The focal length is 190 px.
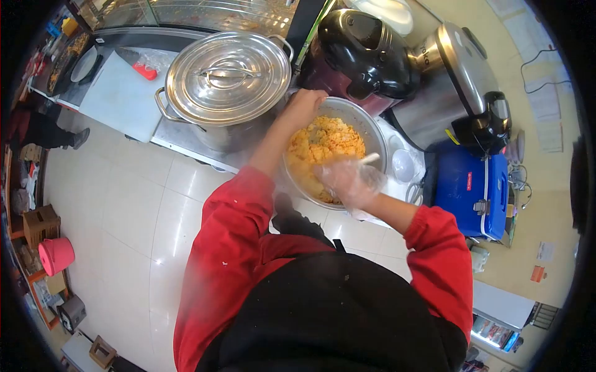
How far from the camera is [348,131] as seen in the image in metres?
0.459

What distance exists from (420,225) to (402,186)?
31.9 centimetres

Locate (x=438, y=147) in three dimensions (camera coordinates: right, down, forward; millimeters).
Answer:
(578, -150, 596)

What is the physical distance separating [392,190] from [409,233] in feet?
0.933

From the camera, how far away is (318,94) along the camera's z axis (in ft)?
1.103

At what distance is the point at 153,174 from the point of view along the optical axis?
1.082 metres

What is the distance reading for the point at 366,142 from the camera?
1.448 ft

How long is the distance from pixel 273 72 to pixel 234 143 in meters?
0.196

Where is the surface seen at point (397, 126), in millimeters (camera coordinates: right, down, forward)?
(338, -191, 543)

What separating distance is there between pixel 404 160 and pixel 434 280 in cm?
41.9

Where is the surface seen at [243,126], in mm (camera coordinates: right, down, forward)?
(-112, -129, 405)

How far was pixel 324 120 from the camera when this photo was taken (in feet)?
1.525

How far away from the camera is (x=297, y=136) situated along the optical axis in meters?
0.446

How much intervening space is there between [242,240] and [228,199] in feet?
0.205

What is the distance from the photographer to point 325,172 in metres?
0.363

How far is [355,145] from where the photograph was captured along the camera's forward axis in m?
0.454

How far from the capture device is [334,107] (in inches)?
15.98
